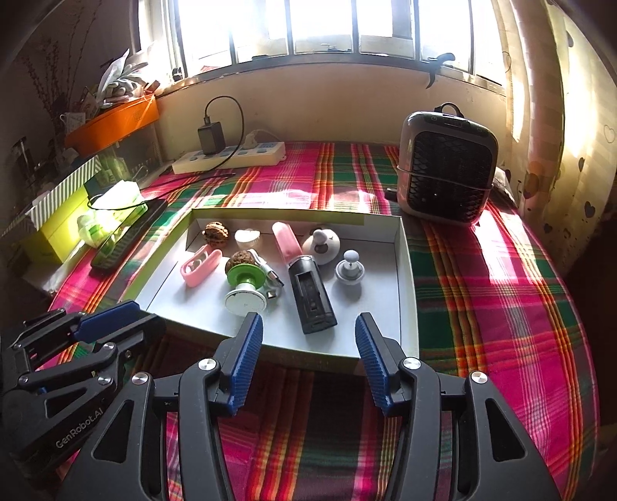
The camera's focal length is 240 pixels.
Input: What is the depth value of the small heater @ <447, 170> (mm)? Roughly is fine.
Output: The depth of the small heater @ <447, 170> is 211 millimeters.
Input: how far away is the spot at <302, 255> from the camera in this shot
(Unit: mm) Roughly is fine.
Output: The spot at <302, 255> has a depth from the camera of 218 millimeters.
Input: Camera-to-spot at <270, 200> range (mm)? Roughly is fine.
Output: The distance from the camera to the spot at <270, 200> is 322 millimeters.
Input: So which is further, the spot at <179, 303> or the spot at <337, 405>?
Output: Of the spot at <179, 303> and the spot at <337, 405>, the more remote from the camera is the spot at <179, 303>.
